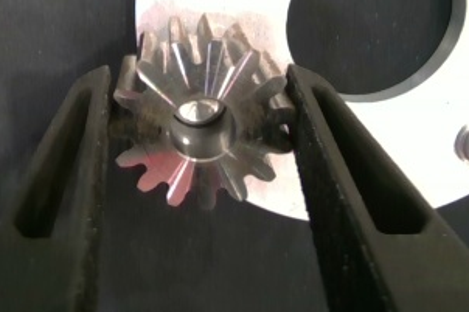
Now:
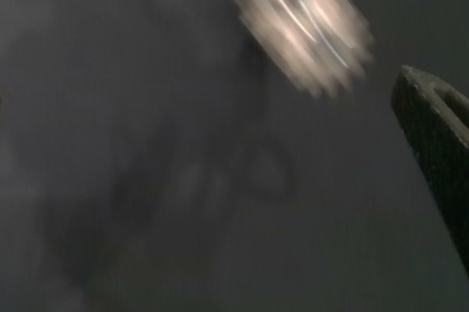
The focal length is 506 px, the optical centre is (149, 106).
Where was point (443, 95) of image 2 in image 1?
on the gripper
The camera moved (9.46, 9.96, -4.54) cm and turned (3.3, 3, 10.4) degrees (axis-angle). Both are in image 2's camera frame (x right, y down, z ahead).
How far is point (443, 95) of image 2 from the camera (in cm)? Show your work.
Same point in image 1: it moves with the camera, so can't triangulate
Estimated depth ≈ 10.9 cm
